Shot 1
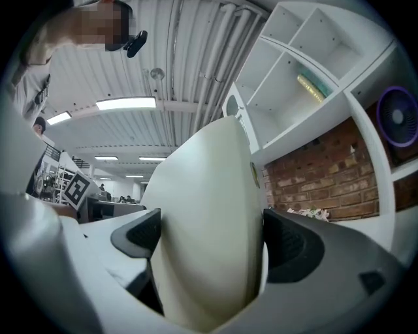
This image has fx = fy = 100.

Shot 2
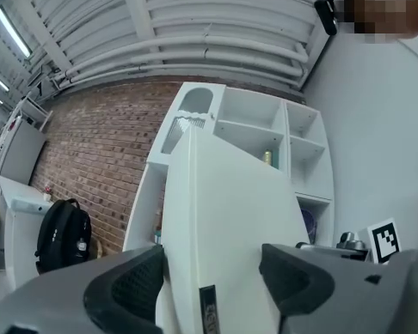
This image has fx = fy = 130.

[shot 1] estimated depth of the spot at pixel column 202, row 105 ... 1.65 m.
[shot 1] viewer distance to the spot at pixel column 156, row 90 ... 1.57 m.
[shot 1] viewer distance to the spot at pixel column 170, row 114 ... 2.26 m.
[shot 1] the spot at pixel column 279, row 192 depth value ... 0.67 m.
